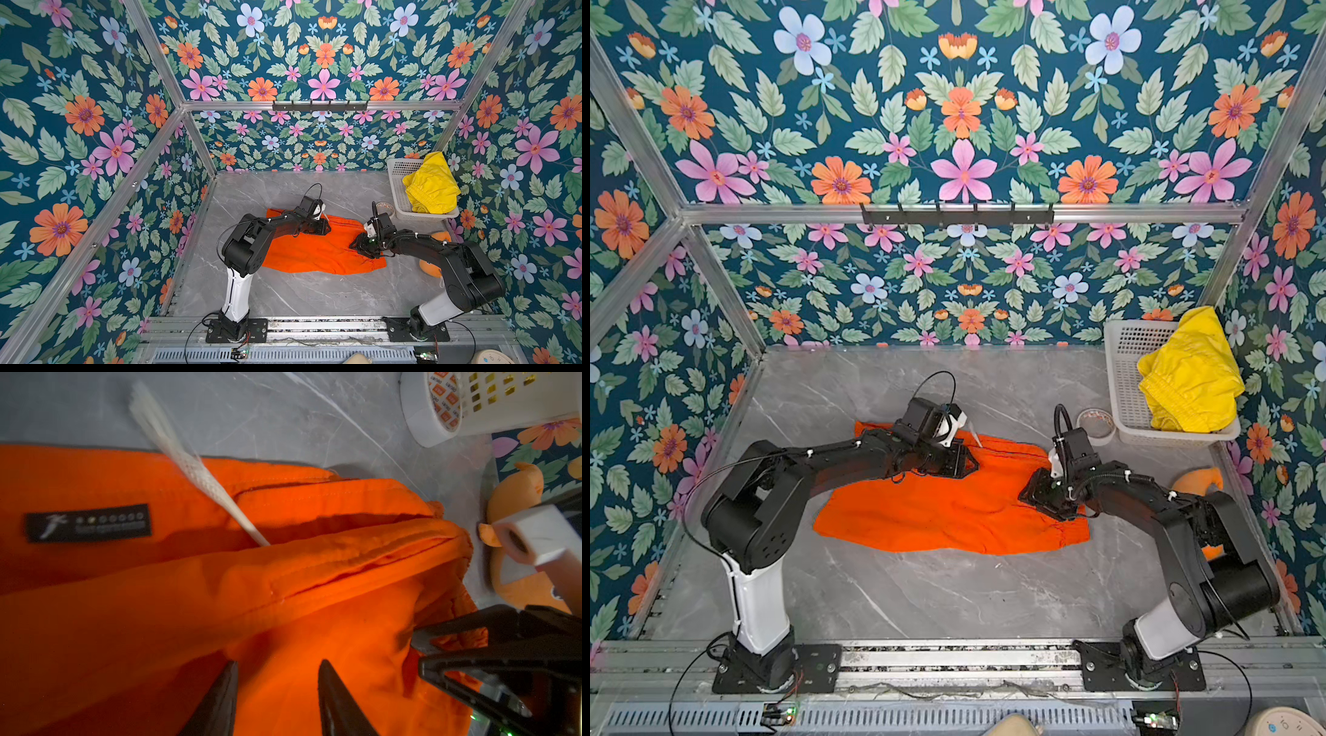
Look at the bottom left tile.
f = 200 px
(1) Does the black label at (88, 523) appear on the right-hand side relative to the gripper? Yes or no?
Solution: no
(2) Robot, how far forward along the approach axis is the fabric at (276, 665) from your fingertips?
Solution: About 1.2 centimetres along the axis.
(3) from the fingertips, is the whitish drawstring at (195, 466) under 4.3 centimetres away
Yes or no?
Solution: no
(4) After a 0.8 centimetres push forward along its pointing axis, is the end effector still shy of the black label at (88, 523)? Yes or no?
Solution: yes
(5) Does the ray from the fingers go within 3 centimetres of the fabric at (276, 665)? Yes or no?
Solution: yes
